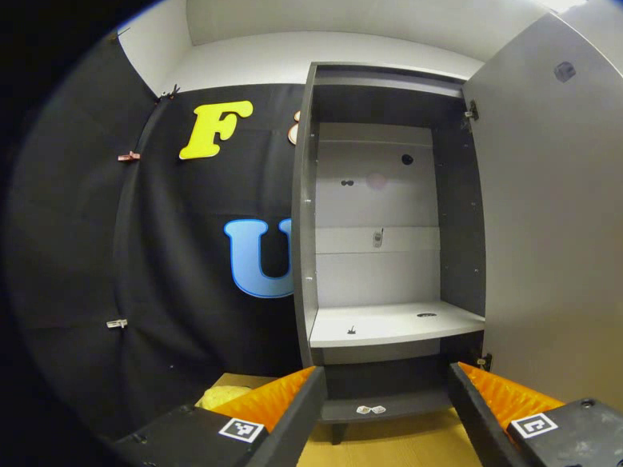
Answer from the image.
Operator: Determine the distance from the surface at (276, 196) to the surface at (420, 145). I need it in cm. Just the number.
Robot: 53.9
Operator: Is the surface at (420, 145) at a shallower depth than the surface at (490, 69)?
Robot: nope
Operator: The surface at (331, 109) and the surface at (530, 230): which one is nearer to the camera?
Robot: surface at (530, 230)
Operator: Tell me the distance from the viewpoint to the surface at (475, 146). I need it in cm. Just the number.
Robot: 43.7
